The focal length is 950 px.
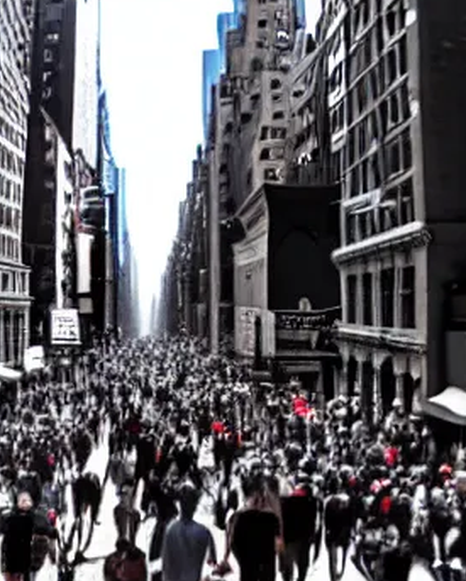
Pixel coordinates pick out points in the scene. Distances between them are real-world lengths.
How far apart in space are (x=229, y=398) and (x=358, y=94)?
20.6 m

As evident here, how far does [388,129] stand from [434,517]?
34.8 meters

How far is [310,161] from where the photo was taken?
8081 cm

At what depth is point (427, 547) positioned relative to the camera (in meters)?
12.6

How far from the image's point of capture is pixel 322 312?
5747 centimetres

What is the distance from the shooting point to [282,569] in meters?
12.4

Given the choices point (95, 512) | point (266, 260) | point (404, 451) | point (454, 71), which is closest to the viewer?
point (95, 512)

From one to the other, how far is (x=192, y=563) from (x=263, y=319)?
5716 cm

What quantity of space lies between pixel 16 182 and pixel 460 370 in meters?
47.1

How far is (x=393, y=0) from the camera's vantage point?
44.5m

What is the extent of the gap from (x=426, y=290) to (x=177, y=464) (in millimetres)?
21669

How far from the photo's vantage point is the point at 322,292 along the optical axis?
6900cm

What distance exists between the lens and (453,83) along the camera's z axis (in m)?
41.0

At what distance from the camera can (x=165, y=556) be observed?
944 cm

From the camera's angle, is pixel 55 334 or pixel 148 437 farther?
pixel 55 334

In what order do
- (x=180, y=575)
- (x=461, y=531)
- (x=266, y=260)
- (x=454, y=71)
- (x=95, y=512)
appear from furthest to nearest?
(x=266, y=260) → (x=454, y=71) → (x=95, y=512) → (x=461, y=531) → (x=180, y=575)

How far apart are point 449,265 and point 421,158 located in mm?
4922

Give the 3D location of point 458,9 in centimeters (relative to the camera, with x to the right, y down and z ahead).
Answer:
(949, -1185, 4129)

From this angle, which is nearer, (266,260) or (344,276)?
(344,276)

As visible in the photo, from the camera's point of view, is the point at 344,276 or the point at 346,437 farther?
the point at 344,276

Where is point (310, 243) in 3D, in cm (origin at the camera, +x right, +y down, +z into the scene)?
(556, -337, 6857)

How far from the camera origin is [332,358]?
56.4m

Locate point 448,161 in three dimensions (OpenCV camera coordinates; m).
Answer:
(8.94, -5.33, 40.32)
